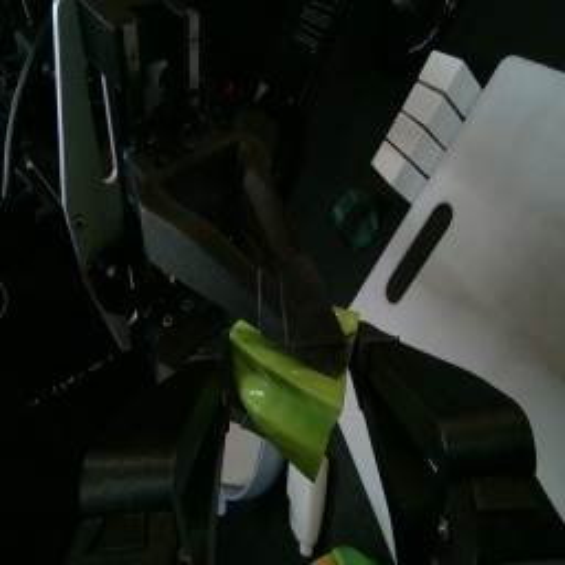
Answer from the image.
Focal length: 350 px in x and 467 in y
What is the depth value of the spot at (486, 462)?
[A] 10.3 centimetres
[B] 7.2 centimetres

B

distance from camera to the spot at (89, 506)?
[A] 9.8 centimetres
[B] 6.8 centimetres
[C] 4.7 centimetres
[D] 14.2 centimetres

B

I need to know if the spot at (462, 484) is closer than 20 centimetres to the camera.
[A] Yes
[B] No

A

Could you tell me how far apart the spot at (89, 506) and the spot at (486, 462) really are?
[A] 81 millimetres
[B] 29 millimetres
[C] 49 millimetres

A

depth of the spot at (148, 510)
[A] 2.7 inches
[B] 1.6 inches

A

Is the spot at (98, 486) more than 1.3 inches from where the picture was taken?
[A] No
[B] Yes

B

